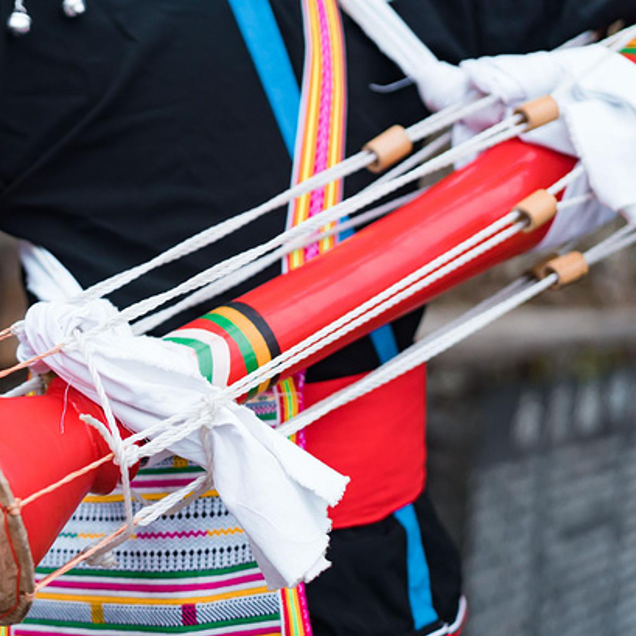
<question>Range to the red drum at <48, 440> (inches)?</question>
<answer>Approx. 46.3 in</answer>
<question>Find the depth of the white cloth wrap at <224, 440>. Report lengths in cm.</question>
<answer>Approx. 120.5 cm</answer>
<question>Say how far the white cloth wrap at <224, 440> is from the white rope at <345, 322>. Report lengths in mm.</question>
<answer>Approx. 167 mm</answer>
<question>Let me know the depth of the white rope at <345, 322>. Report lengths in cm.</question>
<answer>Approx. 129.9 cm</answer>
